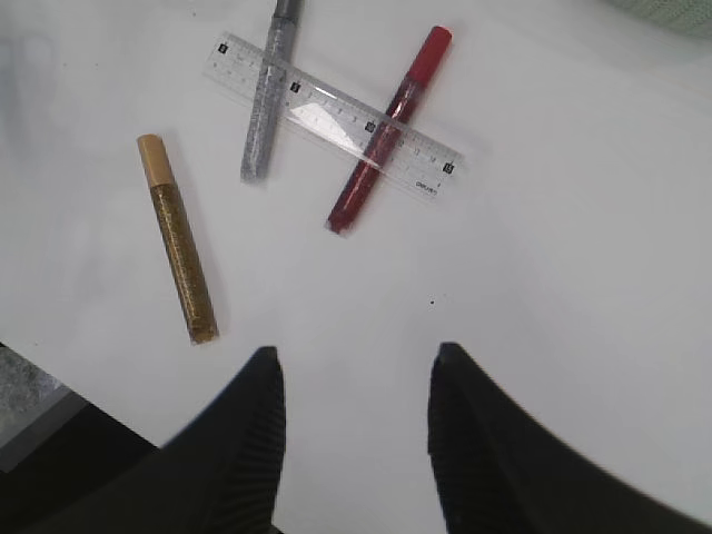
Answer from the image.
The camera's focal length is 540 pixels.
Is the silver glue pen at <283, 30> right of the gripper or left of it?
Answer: left
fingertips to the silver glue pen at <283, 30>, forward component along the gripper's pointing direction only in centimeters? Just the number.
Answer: 24.5
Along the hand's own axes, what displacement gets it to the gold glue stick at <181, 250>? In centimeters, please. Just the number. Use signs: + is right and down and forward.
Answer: (-9.8, 6.4, 19.9)
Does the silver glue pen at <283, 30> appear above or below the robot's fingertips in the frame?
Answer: above
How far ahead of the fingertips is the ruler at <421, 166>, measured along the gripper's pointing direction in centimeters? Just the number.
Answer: 19.5
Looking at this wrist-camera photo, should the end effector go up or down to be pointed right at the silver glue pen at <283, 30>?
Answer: up
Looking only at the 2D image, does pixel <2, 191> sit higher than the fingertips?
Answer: yes
